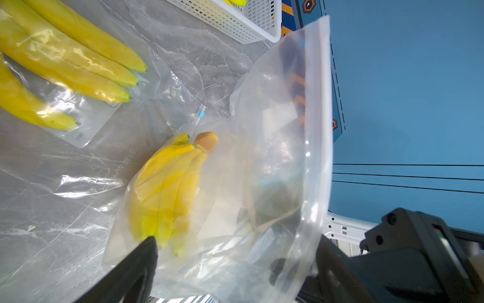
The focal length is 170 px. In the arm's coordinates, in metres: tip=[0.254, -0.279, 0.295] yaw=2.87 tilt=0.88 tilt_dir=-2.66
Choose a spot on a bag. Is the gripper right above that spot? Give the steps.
Bag: pixel (125, 129)
Going straight down, the gripper lands at: (133, 190)
Gap right in the picture ≈ -0.018 m
Gap up in the picture ≈ 0.101 m
Picture right, in the arm's axes = (cos(yaw), sin(yaw)) = (cos(2.87), sin(2.87)) = (-0.963, 0.268)
Picture up, in the arm's axes = (-sin(yaw), cos(yaw)) = (-0.268, -0.963)
Move = gap right × picture right + gap up × picture up = -0.018 × (-0.963, 0.268) + 0.101 × (-0.268, -0.963) = (-0.010, -0.102) m
Target = tip + move = (0.254, -0.279) + (-0.010, -0.102) = (0.244, -0.381) m
Length of the move = √((-0.010)² + (-0.102)²) = 0.102 m
Lined up (within 0.02 m)? 0.102 ≥ 0.02, so no
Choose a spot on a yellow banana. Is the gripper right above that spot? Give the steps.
Yellow banana: pixel (64, 46)
Going straight down, the gripper lands at: (133, 190)
Gap right in the picture ≈ -0.097 m
Gap up in the picture ≈ 0.196 m
Picture right, in the arm's axes = (cos(yaw), sin(yaw)) = (cos(2.87), sin(2.87)) = (-0.963, 0.268)
Picture up, in the arm's axes = (-sin(yaw), cos(yaw)) = (-0.268, -0.963)
Move = gap right × picture right + gap up × picture up = -0.097 × (-0.963, 0.268) + 0.196 × (-0.268, -0.963) = (0.041, -0.215) m
Target = tip + move = (0.254, -0.279) + (0.041, -0.215) = (0.295, -0.494) m
Length of the move = √(0.041² + (-0.215)²) = 0.219 m
Lined up (within 0.02 m)? 0.219 ≥ 0.02, so no
